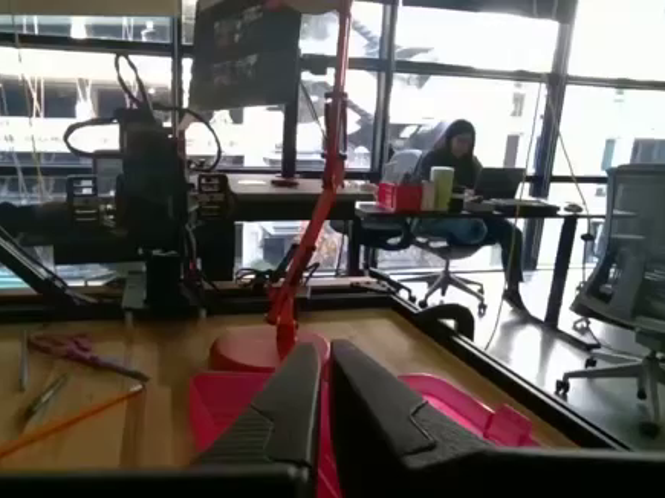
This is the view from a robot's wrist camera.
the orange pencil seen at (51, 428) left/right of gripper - Left
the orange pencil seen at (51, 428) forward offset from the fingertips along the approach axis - 26.7 cm
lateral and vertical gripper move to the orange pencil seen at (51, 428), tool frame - Left 20.8 cm, then down 22.5 cm
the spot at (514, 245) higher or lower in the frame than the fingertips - Higher
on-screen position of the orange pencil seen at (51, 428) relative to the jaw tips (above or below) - Below
